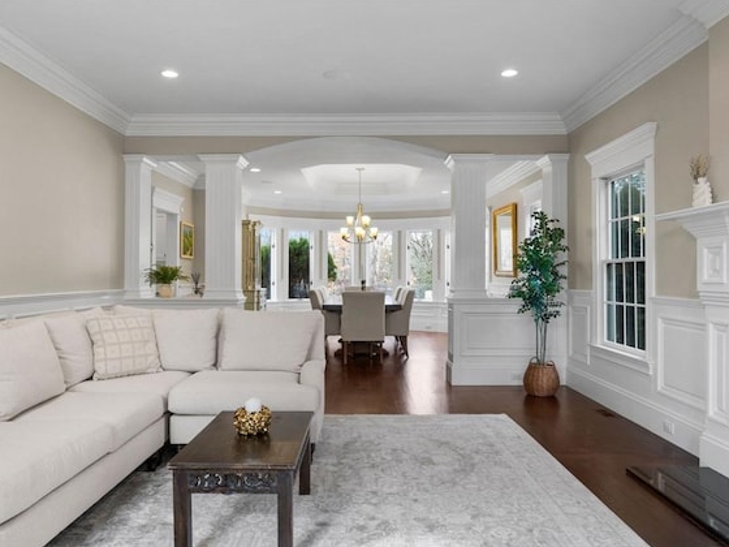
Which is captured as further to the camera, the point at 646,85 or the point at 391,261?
the point at 391,261

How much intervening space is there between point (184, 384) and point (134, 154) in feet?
10.7

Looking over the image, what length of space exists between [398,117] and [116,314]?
333 centimetres

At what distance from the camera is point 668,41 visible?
359 cm

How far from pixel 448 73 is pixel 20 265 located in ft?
12.0

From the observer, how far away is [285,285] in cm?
1018

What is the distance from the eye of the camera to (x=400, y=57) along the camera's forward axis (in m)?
3.91

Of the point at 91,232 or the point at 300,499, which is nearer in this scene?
the point at 300,499

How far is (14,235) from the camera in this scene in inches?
144

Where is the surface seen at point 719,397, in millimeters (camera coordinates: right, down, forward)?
(2077, 728, 2999)

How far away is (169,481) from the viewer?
9.31ft

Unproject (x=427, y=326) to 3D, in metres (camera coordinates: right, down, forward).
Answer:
(1.28, 1.07, 10.27)

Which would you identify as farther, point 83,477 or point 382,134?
point 382,134

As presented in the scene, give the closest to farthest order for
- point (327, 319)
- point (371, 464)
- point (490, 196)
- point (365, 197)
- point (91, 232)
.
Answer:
point (371, 464) → point (91, 232) → point (327, 319) → point (490, 196) → point (365, 197)

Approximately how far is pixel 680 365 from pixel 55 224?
193 inches

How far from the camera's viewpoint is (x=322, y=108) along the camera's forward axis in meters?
5.10

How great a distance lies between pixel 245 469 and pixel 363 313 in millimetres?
4794

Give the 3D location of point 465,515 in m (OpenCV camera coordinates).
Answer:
(0.49, 1.17, 2.46)

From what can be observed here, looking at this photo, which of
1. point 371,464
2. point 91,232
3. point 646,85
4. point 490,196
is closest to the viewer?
point 371,464

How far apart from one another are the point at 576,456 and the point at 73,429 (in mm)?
2938

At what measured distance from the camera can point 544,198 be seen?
568cm

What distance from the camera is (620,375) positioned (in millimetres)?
4336

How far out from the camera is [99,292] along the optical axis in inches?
192
